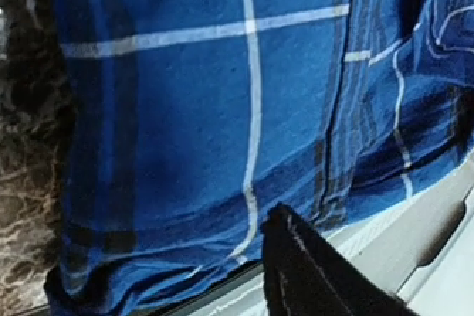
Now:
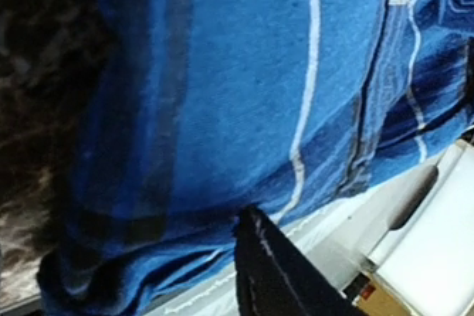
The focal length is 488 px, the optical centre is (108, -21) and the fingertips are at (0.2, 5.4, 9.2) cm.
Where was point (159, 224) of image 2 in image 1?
[130, 237]
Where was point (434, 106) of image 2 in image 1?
[421, 146]
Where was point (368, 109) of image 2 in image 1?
[334, 151]
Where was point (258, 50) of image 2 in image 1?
[200, 106]
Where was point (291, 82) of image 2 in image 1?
[235, 130]
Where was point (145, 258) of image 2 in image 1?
[129, 269]
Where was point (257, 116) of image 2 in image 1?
[203, 157]
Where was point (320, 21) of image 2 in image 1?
[261, 81]
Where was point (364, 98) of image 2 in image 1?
[328, 142]
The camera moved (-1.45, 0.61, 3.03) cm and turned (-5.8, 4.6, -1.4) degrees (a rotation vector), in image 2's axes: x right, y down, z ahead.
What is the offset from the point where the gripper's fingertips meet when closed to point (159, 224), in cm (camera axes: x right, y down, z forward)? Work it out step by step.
Match in image 1: (130, 237)
Lens distortion: noticeable, but triangulation still works here
With the camera's turn undone = (130, 237) rotated by (5.8, -4.6, 1.4) degrees = (85, 177)
Shift in x = 85 - 159 = -74 px
Pixels from centre = 85 - 108 = -23 px
Depth = (focal length × move right - pixels from centre × move ahead) / shift = (488 × (-1.45) - (-23) × 3.03) / (-74) = (-707.6 - (-69.69)) / (-74) = -637.91 / (-74) = 8.6 cm
Right of the camera ≈ 1.0 cm
Down from the camera ≈ 4.8 cm
From the fingertips = (right, down, depth) - fingertips = (1.0, 4.8, 8.6) - (0.2, 5.4, 9.2) = (0.8, -0.6, -0.6) cm
Is that point where the fingertips would close? yes
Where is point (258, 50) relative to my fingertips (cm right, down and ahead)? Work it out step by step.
Match in image 1: (200, 106)
Lens distortion: small
With the camera's turn undone = (200, 106) rotated by (5.8, -4.6, 1.4) degrees = (156, 55)
Shift in x = 156 - 258 = -102 px
Pixels from centre = 156 - 108 = 48 px
Depth = (focal length × move right - pixels from centre × move ahead) / shift = (488 × (-1.45) - 48 × 3.03) / (-102) = (-707.6 - 145.44) / (-102) = -853.04 / (-102) = 8.4 cm
Right of the camera ≈ 2.7 cm
Down from the camera ≈ 1.3 cm
From the fingertips = (right, down, depth) - fingertips = (2.7, 1.3, 8.4) - (0.2, 5.4, 9.2) = (2.5, -4.1, -0.8) cm
Is that point where the fingertips would close? no
